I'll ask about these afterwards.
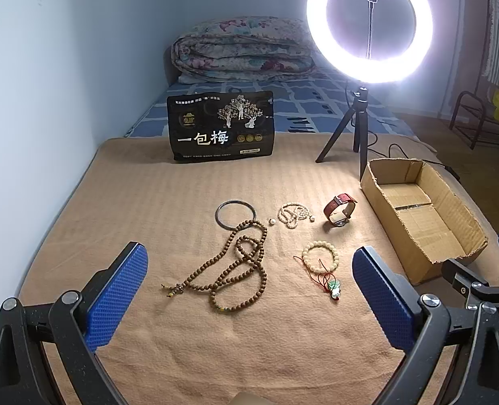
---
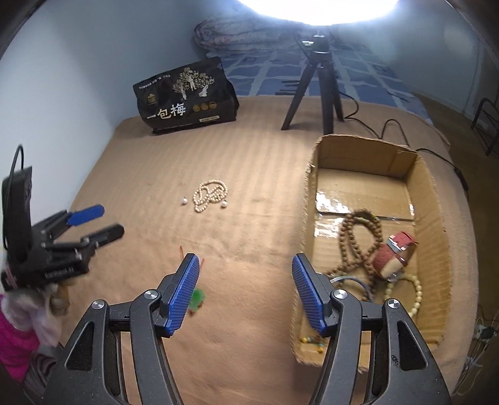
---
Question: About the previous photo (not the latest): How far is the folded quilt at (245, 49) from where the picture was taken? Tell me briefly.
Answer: 1002mm or so.

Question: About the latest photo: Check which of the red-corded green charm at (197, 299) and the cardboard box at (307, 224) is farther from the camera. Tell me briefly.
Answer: The red-corded green charm, it's more distant.

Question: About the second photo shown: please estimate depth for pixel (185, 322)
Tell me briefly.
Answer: About 204mm.

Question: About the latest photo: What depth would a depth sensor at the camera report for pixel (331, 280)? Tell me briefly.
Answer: Around 183mm.

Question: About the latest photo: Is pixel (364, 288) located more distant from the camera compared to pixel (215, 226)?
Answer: No

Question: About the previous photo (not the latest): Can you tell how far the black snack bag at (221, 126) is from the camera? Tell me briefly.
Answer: Looks like 524mm.

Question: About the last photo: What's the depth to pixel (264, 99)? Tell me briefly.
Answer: Roughly 417mm.

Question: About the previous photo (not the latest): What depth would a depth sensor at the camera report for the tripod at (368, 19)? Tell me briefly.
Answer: The depth is 327mm.

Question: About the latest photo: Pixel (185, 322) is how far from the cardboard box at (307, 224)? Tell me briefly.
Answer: About 191mm, straight-line.

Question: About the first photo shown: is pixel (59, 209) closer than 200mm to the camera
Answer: No

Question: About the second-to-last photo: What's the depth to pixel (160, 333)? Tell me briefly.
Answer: About 276mm from the camera.

